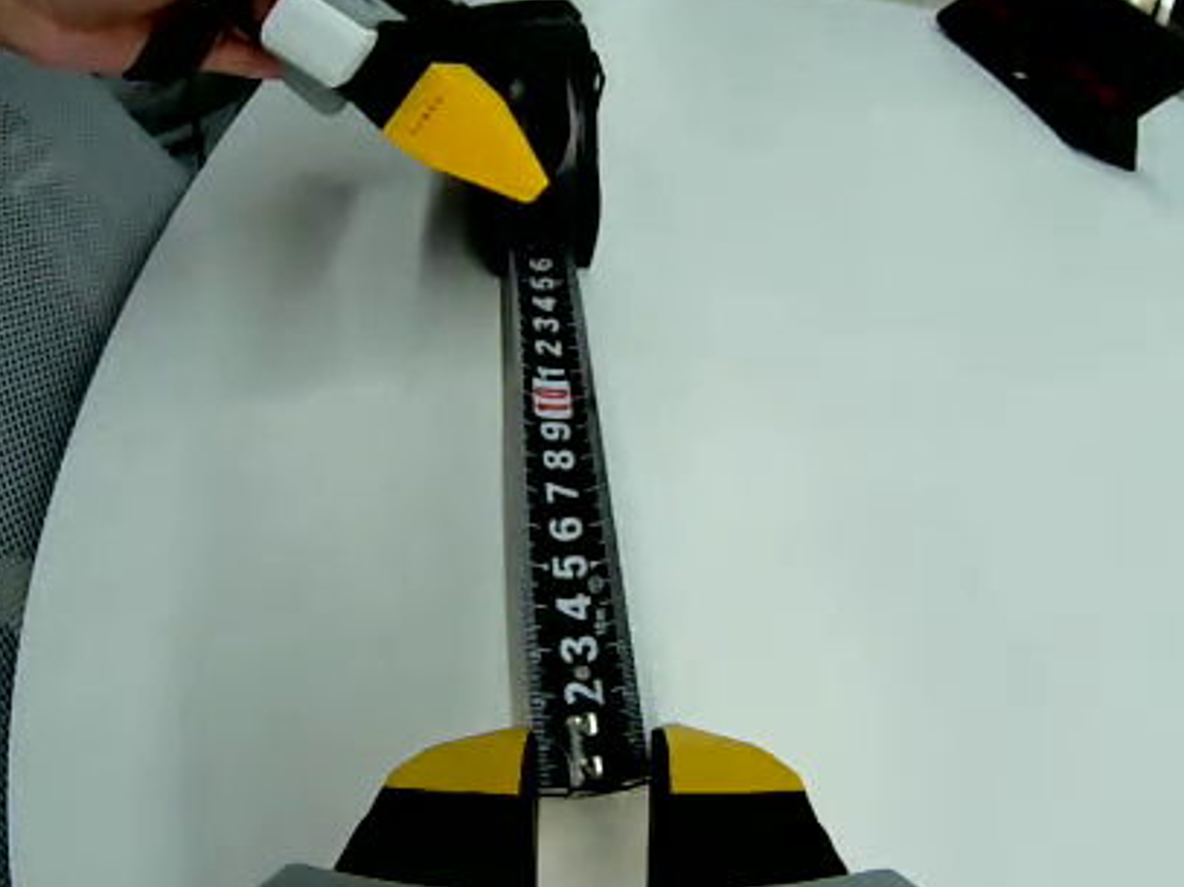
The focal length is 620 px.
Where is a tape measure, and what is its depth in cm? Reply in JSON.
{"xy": [577, 641], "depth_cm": 12.1}
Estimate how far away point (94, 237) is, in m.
0.227
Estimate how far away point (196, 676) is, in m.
0.137
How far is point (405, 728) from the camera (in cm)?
13.3
